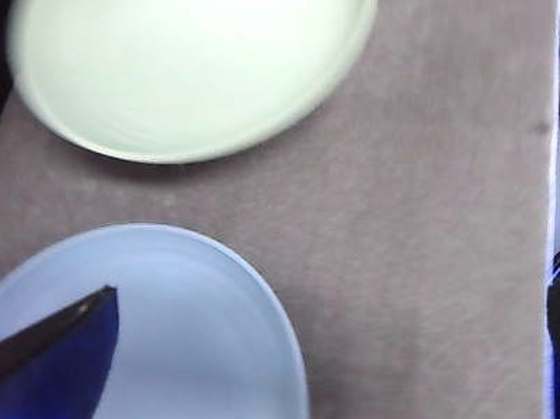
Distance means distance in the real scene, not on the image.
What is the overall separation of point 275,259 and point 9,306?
0.148 m

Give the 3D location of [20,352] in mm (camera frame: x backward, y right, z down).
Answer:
(-87, -33, 18)

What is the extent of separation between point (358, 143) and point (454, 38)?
0.092 meters

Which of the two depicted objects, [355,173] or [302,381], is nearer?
[302,381]

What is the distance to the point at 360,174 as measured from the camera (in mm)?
368

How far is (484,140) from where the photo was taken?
1.170 feet

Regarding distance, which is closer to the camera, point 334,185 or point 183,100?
point 334,185

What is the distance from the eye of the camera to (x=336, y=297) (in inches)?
13.62

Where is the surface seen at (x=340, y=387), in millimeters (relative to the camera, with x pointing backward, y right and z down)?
(-329, 31, 91)

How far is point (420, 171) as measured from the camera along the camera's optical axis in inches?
14.15

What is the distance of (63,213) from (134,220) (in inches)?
1.87

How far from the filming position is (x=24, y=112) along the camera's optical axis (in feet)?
1.458

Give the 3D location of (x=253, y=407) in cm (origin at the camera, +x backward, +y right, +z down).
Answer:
(-33.3, -1.3, 10.1)

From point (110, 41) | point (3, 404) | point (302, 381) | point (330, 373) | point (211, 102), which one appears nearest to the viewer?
point (3, 404)

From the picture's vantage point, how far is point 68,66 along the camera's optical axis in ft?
1.371

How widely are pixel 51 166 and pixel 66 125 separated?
0.154 feet

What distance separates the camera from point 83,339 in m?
0.100

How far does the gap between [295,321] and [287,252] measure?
0.128 feet

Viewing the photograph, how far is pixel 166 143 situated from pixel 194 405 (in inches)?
6.12

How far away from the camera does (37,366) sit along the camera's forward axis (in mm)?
88

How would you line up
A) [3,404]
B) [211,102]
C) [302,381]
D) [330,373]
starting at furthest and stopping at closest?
[211,102]
[330,373]
[302,381]
[3,404]

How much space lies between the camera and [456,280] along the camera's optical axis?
1.091 feet

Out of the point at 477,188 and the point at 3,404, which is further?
the point at 477,188
